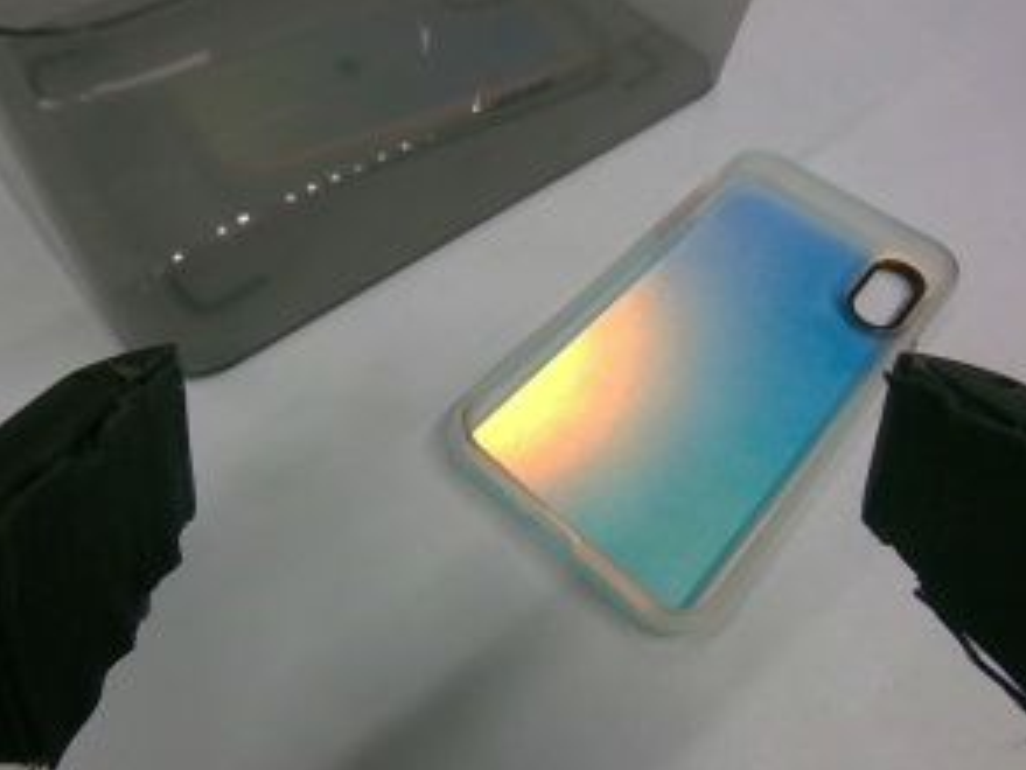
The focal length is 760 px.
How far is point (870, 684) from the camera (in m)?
0.163
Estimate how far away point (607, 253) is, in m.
0.227
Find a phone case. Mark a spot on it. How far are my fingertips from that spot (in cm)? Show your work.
Where the fingertips would meet: pixel (523, 408), depth ~ 11.4 cm
Phone case: pixel (653, 428), depth ~ 19.4 cm
Ahead = object depth - fingertip depth = 19.4 - 11.4 = 8.0 cm
Right of the fingertips ~ 4.0 cm
Down from the fingertips ~ 1.1 cm
Total distance = sqrt(ahead**2 + right**2 + down**2) = sqrt(8.0**2 + 4.0**2 + 1.1**2) = 9.0 cm
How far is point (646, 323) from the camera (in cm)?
21.2
